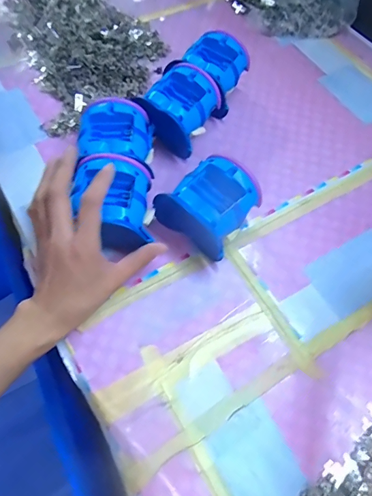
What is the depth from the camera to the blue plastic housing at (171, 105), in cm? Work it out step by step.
Edges: (134, 97), (186, 159)
Physical size parallel to the image plane: about 10.3 cm
Apparent size = sqrt((186 - 134)^2 + (159 - 97)^2) = 81 px
Focal length: about 390 px
Distance from the camera = focal length * physical size / apparent size = 390 * 10.3 / 81 = 49.6 cm
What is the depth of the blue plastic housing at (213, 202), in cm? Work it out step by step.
Edges: (233, 160), (180, 233)
Physical size parallel to the image plane: about 9.9 cm
Apparent size = sqrt((233 - 180)^2 + (233 - 160)^2) = 90 px
Distance from the camera = focal length * physical size / apparent size = 390 * 9.9 / 90 = 42.9 cm
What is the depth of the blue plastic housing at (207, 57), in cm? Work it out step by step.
Edges: (169, 63), (227, 113)
Physical size parallel to the image plane: about 10.4 cm
Apparent size = sqrt((227 - 169)^2 + (113 - 63)^2) = 77 px
Distance from the camera = focal length * physical size / apparent size = 390 * 10.4 / 77 = 52.7 cm
